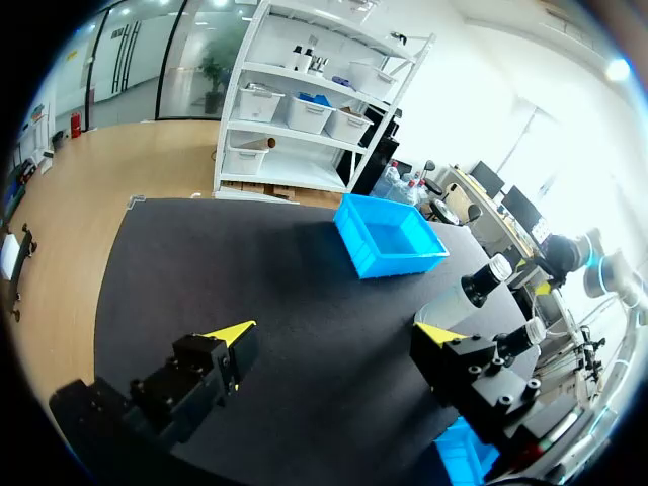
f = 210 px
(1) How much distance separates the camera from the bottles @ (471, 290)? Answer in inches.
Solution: roughly 11.0 inches
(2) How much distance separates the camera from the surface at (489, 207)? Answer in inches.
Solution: roughly 73.7 inches
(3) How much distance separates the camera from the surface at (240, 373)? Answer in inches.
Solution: roughly 3.0 inches
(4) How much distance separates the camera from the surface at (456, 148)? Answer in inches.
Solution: roughly 90.1 inches
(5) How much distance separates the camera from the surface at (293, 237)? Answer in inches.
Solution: roughly 15.3 inches
